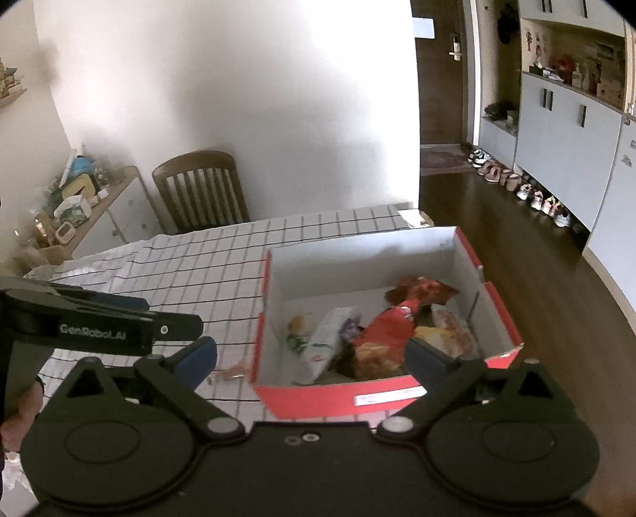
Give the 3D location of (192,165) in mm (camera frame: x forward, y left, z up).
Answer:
(1145, 517, 457)

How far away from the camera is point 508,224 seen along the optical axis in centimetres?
168.7

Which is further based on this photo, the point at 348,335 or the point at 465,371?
the point at 348,335

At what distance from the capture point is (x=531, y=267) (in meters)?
1.388

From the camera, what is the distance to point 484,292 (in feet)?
1.039

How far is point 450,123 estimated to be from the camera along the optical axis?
250.5cm

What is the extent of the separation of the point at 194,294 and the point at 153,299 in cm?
10.1

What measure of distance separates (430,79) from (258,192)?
7.159 feet

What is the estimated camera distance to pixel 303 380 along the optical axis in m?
0.335

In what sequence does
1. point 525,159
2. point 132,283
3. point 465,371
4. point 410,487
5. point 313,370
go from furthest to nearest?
point 525,159 → point 132,283 → point 313,370 → point 465,371 → point 410,487

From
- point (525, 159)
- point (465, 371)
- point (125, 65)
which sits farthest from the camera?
point (525, 159)

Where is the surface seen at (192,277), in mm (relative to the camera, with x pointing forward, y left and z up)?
(568, 244, -13)

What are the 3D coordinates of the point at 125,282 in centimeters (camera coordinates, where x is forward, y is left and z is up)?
(59.5, 43.9, -2.6)

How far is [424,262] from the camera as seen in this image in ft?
1.425

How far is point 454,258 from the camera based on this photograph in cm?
41.0

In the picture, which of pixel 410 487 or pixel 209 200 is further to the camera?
pixel 209 200

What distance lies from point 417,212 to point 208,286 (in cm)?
106.3

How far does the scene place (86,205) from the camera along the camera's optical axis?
0.877m

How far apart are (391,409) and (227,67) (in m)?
1.196

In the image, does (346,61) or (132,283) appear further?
(346,61)

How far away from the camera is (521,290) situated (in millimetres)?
1289

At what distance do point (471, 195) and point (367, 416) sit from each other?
2161 millimetres

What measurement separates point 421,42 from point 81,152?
9.085ft
